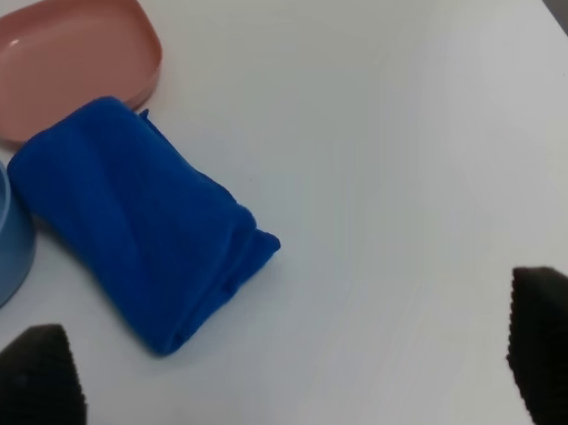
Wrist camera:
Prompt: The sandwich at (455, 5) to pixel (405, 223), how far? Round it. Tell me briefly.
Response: This image doesn't seem to have a sandwich in it.

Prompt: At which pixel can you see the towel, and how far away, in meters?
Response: (137, 220), 0.37 meters

